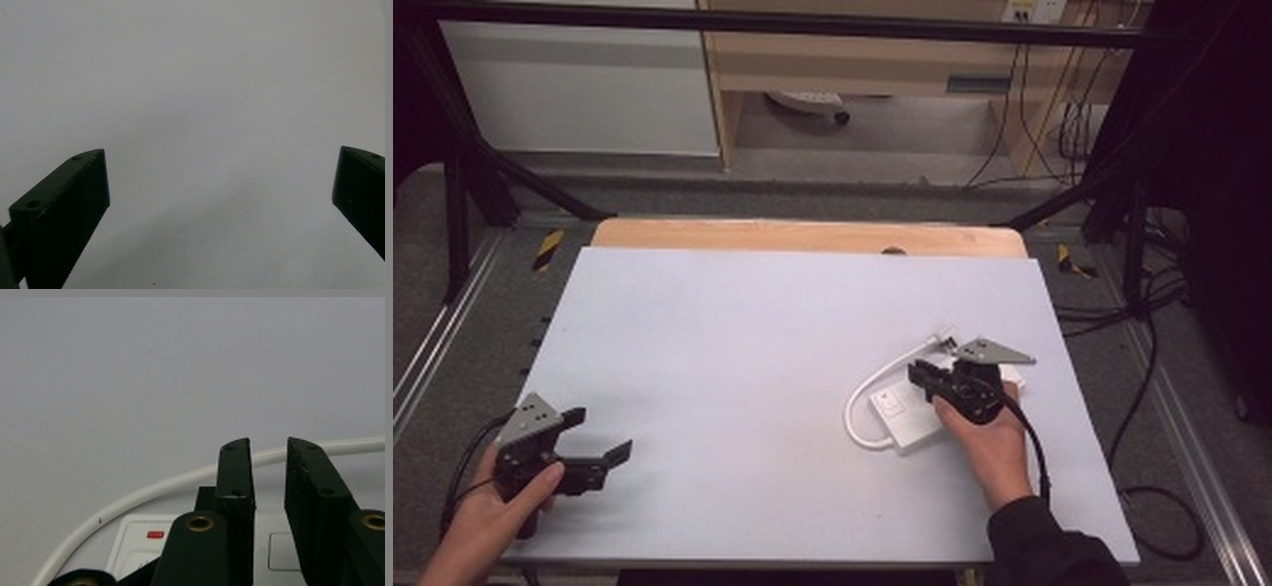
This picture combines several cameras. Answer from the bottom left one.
### Check whether the spot at (284, 549) lies at a greater depth than the spot at (244, 533).
[A] Yes
[B] No
A

### How far is the spot at (105, 455) from me, looking through this camera?
[A] 398 mm
[B] 61 mm
[C] 114 mm
[D] 213 mm
D

### 500 mm: is the spot at (230, 416) farther than that from the camera?
[A] Yes
[B] No
B

